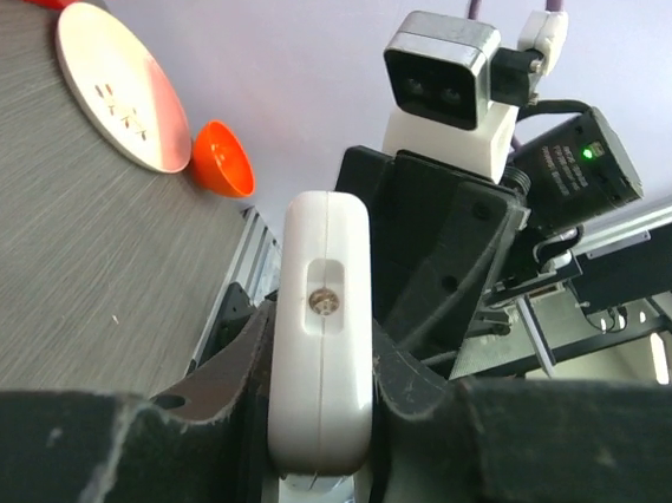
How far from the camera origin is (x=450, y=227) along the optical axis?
7.51 inches

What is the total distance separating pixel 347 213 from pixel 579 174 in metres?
0.196

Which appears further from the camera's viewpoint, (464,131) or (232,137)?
(232,137)

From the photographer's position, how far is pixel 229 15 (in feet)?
2.069

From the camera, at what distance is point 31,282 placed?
0.335 m

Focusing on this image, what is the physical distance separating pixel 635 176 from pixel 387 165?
0.448 ft

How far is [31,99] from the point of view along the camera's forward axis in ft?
1.327

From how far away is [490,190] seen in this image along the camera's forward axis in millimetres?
187

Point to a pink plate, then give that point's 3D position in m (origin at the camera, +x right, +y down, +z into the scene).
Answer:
(119, 89), at (-0.251, -0.189, 0.532)

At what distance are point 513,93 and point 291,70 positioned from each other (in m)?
0.535

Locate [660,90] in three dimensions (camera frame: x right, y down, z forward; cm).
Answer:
(47.2, -23.4, 67.8)

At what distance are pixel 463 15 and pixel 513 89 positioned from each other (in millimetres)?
520

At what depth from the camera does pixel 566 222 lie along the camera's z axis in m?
0.255

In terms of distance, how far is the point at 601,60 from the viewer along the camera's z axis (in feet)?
2.157

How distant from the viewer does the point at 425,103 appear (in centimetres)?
20.1

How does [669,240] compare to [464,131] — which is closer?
[464,131]

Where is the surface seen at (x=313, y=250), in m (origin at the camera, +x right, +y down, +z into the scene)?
(-0.004, 0.000, 0.086)

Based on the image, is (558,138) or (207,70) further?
(207,70)
